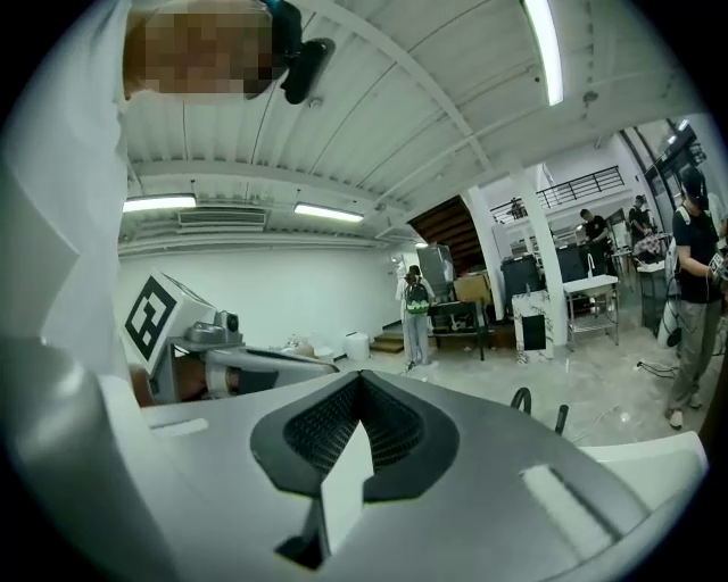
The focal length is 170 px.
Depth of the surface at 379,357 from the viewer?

10.8 ft

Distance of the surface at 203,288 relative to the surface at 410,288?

11.3 ft

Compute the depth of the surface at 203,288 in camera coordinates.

7.6 ft

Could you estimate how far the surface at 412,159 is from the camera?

6.6 ft

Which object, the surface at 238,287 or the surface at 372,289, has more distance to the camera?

the surface at 372,289

